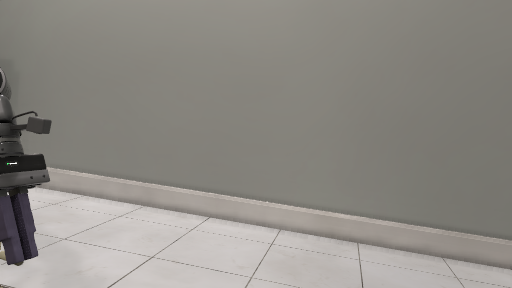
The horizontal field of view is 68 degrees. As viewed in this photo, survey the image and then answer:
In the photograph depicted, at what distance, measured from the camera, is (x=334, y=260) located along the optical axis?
1.233 m

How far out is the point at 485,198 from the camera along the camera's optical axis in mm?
1348

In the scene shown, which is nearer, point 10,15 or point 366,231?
point 366,231

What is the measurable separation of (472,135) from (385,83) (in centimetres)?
35.4

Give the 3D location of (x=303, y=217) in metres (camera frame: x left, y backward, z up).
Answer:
(-0.187, -1.486, -0.289)

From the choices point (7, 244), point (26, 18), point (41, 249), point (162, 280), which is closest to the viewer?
point (7, 244)

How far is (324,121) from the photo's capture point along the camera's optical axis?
1463 millimetres

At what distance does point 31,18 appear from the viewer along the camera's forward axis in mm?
1741

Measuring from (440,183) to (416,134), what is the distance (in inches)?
7.79

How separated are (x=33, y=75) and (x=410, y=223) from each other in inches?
69.16

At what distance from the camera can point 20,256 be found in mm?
538

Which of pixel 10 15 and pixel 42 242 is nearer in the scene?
pixel 42 242

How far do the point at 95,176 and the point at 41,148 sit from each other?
31.6 cm

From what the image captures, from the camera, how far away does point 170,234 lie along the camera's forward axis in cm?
131.4

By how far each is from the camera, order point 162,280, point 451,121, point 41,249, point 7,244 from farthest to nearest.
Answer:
point 451,121 → point 41,249 → point 162,280 → point 7,244

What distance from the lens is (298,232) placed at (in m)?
1.493

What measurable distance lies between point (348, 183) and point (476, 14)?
0.747 meters

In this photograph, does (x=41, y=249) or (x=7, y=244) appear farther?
(x=41, y=249)

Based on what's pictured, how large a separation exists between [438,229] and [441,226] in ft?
0.055

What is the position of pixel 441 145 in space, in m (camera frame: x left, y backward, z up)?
(-0.674, -1.372, -0.005)

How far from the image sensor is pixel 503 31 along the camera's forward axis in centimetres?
130.9

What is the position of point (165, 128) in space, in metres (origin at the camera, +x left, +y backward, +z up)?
(0.387, -1.616, 0.066)

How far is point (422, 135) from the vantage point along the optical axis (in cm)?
138.5
